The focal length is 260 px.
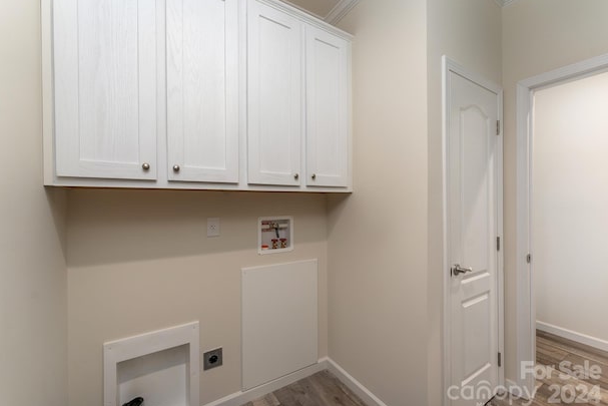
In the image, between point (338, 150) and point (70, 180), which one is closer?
point (70, 180)

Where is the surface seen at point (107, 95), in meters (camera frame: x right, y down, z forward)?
(-0.81, -0.44, 1.08)

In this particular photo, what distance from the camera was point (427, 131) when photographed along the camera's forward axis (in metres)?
1.36

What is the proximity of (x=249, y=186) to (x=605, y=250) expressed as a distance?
3.15 m

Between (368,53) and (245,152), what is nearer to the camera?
(245,152)

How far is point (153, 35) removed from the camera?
3.85 ft

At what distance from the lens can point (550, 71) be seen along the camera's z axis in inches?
63.7

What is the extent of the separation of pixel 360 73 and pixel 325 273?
1462 mm

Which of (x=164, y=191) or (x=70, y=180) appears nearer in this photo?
(x=70, y=180)

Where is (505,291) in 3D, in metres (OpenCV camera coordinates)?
(1.39, 0.61, 1.81)

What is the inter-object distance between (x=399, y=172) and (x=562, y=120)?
2.34 m

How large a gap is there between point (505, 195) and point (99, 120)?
2350 mm

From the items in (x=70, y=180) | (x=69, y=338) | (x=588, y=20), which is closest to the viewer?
(x=70, y=180)

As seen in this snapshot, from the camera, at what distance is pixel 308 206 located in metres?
1.99

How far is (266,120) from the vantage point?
1.47 meters

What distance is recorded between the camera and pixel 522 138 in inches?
68.2

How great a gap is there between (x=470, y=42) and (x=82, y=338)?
2675 mm

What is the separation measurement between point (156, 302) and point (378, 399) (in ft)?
4.80

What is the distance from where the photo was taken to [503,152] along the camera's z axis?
1817 mm

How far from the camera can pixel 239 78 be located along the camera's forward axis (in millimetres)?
1378

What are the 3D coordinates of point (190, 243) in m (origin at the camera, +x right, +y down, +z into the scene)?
(-0.67, 0.24, 1.55)

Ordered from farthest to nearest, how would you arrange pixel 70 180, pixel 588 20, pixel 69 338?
pixel 588 20
pixel 69 338
pixel 70 180

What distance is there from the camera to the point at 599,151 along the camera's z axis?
7.77 feet
